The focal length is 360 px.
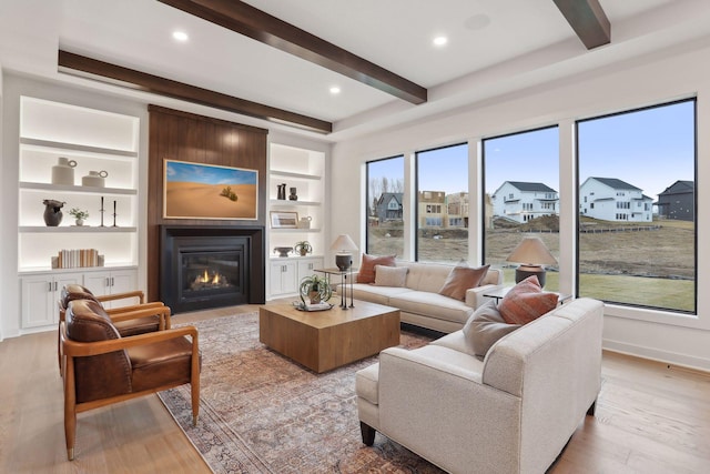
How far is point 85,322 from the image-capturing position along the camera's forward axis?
2.00 metres

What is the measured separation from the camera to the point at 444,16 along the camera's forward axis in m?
3.30

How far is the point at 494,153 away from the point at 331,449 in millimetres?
4370

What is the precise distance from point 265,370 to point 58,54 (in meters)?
3.98

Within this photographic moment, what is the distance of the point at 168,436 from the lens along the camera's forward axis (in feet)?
7.39

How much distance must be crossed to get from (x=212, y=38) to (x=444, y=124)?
133 inches

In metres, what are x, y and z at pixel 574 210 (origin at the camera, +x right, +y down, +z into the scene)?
(2.58, -0.31, 4.19)

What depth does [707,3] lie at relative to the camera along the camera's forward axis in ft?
9.65

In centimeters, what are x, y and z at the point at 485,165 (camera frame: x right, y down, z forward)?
(188, -102, 514)

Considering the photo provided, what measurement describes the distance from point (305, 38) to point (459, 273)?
3214 mm

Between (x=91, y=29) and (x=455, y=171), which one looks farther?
(x=455, y=171)

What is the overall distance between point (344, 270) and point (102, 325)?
7.83ft

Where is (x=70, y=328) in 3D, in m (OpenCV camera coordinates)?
(-1.62, 0.52, 2.03)

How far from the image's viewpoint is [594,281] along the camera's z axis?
4109 mm

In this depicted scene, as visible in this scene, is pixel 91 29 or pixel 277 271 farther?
pixel 277 271

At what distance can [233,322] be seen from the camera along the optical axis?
493 cm

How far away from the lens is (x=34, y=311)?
434cm

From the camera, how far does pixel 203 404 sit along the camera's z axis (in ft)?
8.70

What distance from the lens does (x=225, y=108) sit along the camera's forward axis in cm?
533

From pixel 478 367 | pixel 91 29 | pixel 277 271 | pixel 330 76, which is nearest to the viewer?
pixel 478 367

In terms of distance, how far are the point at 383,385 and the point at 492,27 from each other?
3.43 meters

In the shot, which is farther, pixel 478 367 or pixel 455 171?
pixel 455 171

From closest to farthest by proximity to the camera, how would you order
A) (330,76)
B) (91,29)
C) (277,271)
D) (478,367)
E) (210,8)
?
(478,367) → (210,8) → (91,29) → (330,76) → (277,271)
